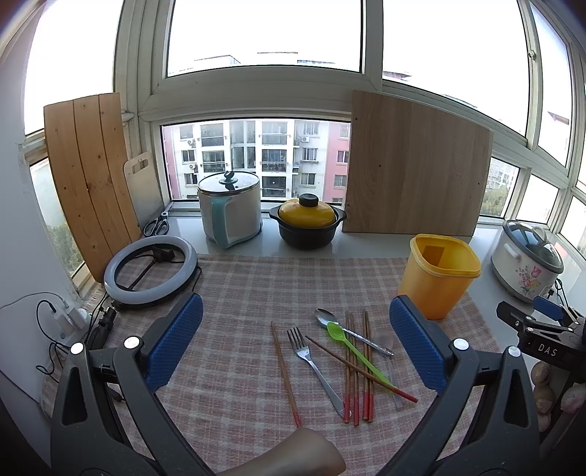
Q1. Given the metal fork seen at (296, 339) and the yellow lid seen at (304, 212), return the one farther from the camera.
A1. The yellow lid

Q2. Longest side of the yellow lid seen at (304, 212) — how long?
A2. Approx. 0.141 m

